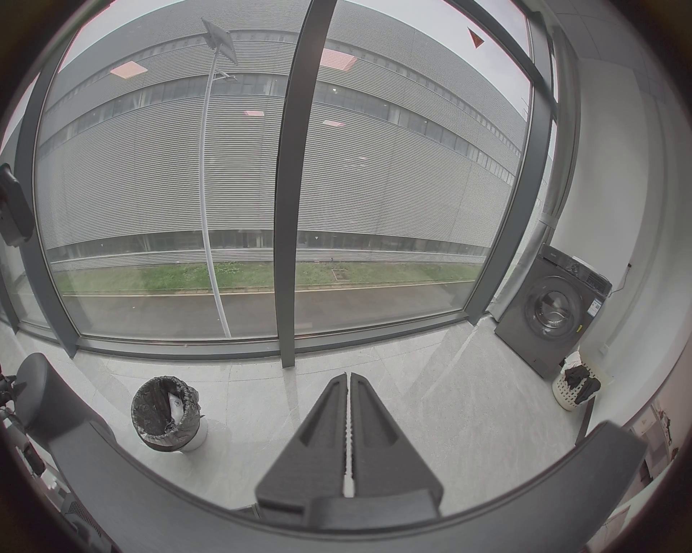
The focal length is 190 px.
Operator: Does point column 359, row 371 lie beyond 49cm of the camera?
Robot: yes
